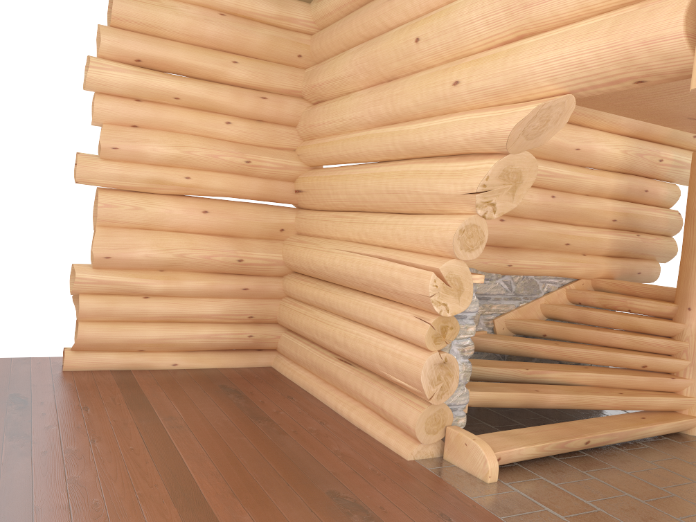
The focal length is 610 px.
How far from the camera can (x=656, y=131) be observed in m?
7.52

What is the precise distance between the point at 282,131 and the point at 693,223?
15.1ft

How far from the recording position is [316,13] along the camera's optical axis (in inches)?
281

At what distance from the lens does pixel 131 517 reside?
3586 millimetres

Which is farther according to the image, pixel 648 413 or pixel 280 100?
pixel 280 100

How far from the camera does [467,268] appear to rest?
487 centimetres

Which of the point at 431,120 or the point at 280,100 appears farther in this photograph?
the point at 280,100

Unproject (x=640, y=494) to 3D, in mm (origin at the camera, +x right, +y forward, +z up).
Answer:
(2195, 4600, -1756)

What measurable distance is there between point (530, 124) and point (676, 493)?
3.05 m

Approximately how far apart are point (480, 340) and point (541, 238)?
4.57 ft

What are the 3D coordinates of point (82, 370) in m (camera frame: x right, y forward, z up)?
(-2.85, 6.59, -1.18)

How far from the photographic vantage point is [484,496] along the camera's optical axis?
4324 mm

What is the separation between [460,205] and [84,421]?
3.52 meters

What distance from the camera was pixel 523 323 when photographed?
6.78 m

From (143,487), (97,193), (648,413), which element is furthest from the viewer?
(97,193)

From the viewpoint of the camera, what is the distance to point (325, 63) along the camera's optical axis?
6857 mm

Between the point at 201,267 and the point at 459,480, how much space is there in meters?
3.84

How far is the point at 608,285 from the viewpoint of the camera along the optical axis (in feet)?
23.8

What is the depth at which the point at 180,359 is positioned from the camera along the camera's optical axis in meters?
7.03

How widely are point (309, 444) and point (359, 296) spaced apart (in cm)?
151

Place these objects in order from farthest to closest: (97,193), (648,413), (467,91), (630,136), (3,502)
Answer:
(630,136)
(97,193)
(648,413)
(467,91)
(3,502)

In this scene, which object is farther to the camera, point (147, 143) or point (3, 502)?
point (147, 143)

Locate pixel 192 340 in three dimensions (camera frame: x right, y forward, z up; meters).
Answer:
(-1.78, 7.05, -0.91)
